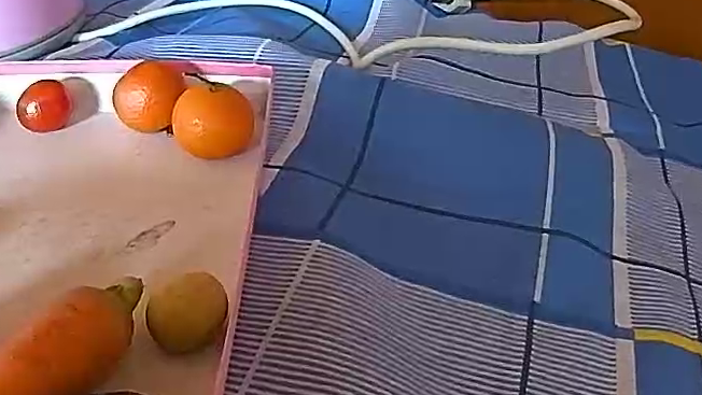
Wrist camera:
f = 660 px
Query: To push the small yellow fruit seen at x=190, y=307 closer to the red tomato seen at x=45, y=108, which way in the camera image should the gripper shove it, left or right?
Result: left
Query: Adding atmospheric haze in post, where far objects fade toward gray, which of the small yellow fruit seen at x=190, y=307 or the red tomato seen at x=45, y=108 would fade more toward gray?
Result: the red tomato
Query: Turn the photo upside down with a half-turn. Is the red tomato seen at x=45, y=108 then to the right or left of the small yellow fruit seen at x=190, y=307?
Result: right
